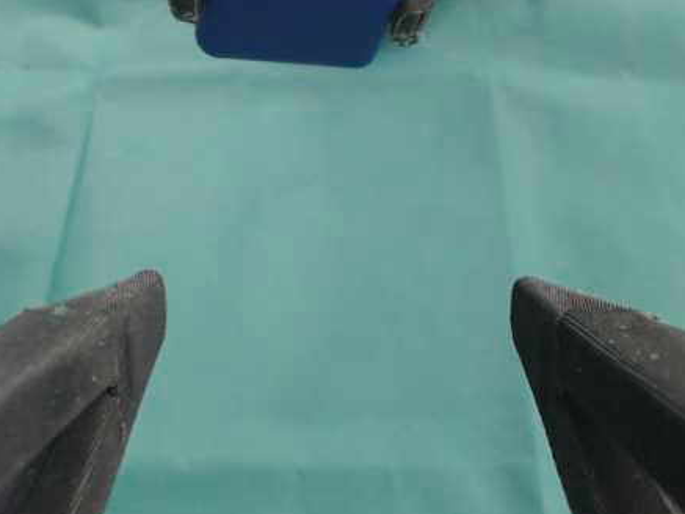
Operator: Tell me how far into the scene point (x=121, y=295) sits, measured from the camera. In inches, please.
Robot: Point (x=121, y=295) appears at a camera distance of 5.7 inches.
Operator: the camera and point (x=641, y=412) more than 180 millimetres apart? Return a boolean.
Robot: false
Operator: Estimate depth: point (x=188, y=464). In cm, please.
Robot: Seen from the camera, point (x=188, y=464) lies at a depth of 43.7 centimetres.
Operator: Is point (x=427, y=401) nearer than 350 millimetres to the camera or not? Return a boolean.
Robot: false
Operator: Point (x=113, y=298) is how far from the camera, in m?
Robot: In camera coordinates, point (x=113, y=298) has a depth of 0.144 metres.
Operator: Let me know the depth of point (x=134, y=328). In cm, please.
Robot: Along the camera's viewing axis, point (x=134, y=328) is 14.6 centimetres out.
